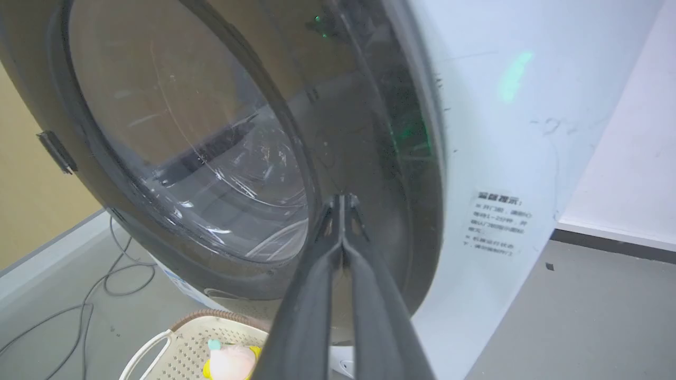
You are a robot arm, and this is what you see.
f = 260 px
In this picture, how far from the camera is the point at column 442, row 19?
About 11.0cm.

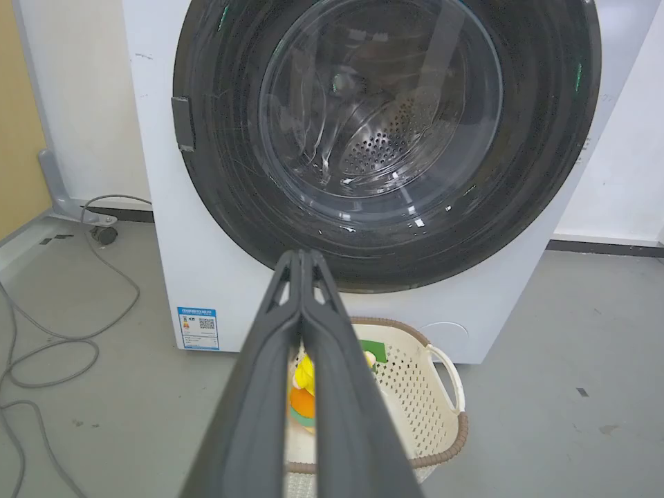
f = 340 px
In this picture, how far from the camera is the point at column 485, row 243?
About 49.9cm.

